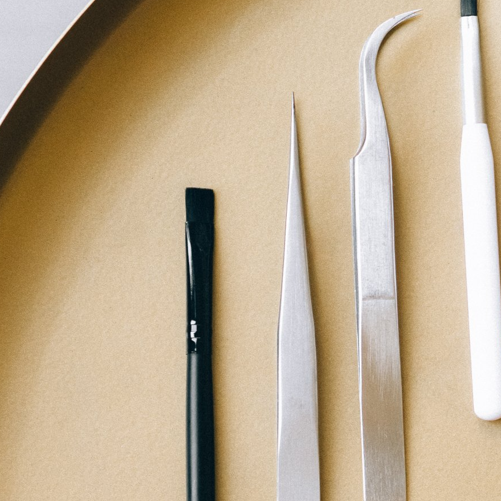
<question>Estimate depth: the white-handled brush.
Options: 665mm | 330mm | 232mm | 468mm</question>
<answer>232mm</answer>
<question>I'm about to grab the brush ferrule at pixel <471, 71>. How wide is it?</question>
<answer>5mm</answer>
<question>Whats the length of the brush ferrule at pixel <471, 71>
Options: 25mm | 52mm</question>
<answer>25mm</answer>
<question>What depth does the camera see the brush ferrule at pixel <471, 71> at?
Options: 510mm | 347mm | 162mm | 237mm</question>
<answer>237mm</answer>
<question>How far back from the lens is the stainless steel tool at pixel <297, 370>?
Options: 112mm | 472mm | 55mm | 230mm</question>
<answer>230mm</answer>
